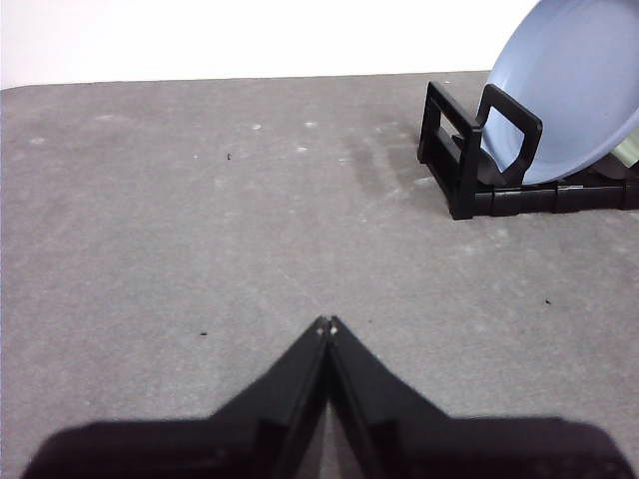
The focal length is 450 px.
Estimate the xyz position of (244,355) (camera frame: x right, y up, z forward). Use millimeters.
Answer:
(-47, -66, 258)

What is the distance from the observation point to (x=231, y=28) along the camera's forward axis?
2.119ft

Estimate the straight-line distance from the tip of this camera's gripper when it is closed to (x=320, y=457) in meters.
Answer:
0.109

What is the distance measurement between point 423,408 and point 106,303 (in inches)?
10.37

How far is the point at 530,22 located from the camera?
429 millimetres

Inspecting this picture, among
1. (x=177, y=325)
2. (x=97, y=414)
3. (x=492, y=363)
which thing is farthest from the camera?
(x=177, y=325)

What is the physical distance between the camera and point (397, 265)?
0.325 metres

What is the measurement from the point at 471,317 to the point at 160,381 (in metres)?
0.186

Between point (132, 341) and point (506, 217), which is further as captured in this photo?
point (506, 217)

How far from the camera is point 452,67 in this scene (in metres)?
0.718

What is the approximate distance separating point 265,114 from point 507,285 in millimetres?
376

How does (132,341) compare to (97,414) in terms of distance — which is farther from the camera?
(132,341)

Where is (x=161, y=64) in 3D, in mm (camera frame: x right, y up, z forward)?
(-241, 256, 661)

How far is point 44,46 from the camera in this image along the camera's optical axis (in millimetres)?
628

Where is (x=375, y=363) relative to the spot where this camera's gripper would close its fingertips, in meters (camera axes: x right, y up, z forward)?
(0.011, 0.000, -0.033)

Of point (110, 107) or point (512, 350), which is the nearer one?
point (512, 350)

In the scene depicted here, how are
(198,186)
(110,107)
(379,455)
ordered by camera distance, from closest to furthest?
1. (379,455)
2. (198,186)
3. (110,107)

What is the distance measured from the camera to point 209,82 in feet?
2.180

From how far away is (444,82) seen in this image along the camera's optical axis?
0.675 m

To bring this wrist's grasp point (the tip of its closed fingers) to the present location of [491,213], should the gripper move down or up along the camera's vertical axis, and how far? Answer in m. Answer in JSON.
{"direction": "up", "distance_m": 0.050}

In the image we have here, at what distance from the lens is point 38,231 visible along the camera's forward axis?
35.5 centimetres

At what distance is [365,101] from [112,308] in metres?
0.435

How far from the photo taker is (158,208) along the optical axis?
384 millimetres

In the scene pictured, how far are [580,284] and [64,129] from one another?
0.541m

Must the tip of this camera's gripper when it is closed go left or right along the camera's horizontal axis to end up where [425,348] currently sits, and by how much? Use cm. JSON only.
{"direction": "right", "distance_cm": 5.7}

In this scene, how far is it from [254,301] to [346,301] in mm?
60

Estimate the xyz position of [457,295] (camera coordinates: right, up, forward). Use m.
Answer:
(0.086, -0.037, 0.300)
